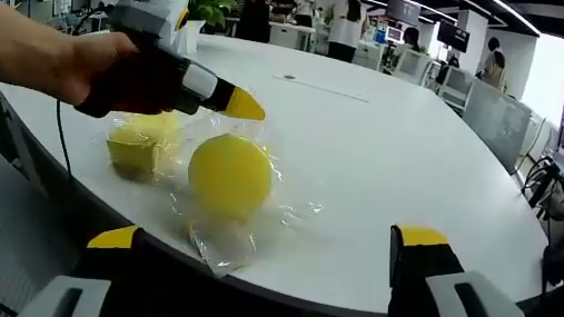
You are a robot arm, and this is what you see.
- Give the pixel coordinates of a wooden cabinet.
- no wooden cabinet in view
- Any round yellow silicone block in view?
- yes
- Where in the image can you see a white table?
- (x=388, y=165)
